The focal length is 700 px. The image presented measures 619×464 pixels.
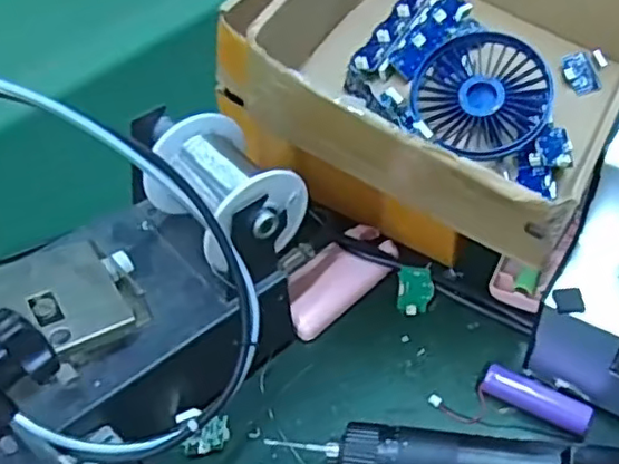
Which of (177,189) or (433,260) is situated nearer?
(177,189)

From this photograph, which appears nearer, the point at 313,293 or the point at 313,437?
the point at 313,437

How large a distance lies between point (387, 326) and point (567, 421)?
0.129m

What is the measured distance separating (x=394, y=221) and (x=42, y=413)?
0.254 m

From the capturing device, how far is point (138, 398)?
410 millimetres

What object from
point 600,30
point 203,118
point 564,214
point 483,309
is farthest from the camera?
point 600,30

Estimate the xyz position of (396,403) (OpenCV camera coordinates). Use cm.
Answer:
(5.4, 10.5, 42.4)

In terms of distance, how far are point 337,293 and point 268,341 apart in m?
0.064

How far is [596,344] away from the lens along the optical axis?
0.368 meters

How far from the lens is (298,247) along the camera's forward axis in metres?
0.439

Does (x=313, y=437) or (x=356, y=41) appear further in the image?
(x=356, y=41)

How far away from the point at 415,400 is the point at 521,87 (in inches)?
8.17

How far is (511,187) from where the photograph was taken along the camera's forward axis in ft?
1.097

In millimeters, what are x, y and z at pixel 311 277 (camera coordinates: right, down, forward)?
(3, 31, 477)

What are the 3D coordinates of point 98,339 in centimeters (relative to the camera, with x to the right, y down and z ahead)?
(-10.4, 5.4, 36.8)

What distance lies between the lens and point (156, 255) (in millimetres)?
425

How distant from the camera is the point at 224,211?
35.9cm

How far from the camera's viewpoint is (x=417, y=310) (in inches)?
18.32

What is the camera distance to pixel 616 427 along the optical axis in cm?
40.2

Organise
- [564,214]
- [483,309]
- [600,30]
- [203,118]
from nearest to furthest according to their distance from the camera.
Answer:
1. [564,214]
2. [203,118]
3. [483,309]
4. [600,30]

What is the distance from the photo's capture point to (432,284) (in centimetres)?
46.2

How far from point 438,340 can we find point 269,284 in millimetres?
123

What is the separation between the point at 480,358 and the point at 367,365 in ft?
0.241
